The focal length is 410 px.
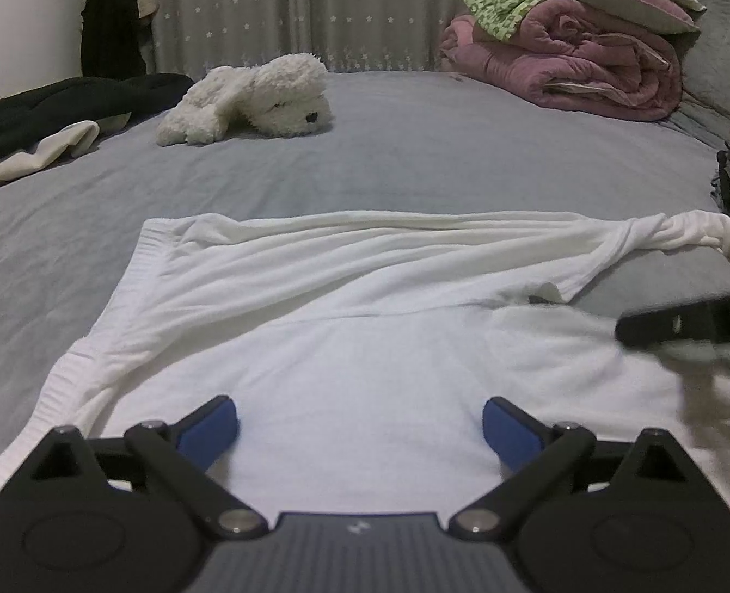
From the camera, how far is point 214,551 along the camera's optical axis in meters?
0.049

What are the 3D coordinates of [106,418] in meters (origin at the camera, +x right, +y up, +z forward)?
(-0.110, -0.052, 0.143)

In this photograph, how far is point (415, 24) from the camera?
78.28 inches

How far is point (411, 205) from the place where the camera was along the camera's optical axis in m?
0.316

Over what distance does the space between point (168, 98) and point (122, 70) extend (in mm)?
1588

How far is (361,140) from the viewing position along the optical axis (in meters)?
0.489

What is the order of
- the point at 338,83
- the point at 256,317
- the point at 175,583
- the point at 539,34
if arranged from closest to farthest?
the point at 175,583 < the point at 256,317 < the point at 539,34 < the point at 338,83

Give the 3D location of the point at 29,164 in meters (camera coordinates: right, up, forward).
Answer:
(-0.604, 0.245, 0.521)

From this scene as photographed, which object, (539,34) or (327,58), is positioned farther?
(327,58)

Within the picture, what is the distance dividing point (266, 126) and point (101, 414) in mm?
469

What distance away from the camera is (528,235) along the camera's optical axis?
0.250m

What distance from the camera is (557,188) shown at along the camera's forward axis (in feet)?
1.195

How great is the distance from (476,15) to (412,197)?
1072 millimetres

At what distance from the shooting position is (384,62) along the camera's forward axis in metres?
2.125

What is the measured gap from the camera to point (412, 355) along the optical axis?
17.7cm

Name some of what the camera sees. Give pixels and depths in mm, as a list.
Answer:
- white plush dog [253,102]: 497 mm
- grey bed [417,151]: 447 mm

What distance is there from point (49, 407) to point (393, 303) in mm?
173

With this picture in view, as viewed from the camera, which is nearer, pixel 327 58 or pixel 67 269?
pixel 67 269
